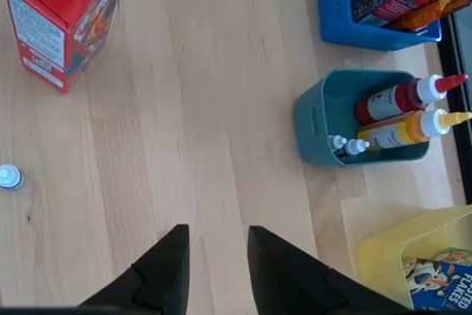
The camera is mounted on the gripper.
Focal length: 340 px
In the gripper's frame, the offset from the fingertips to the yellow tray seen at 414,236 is 242 mm to the right, 132 mm down and 235 mm forward.
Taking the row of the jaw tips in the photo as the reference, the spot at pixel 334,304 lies below it.
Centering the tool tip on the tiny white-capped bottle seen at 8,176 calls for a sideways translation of 150 mm to the left.
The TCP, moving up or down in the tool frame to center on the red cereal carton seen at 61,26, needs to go 74 mm up.
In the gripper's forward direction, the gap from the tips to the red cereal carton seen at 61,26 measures 124 mm.
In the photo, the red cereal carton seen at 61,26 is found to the left of the gripper.
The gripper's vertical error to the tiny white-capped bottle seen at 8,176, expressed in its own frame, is 28 mm down.
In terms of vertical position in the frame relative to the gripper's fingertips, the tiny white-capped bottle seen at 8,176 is further up.
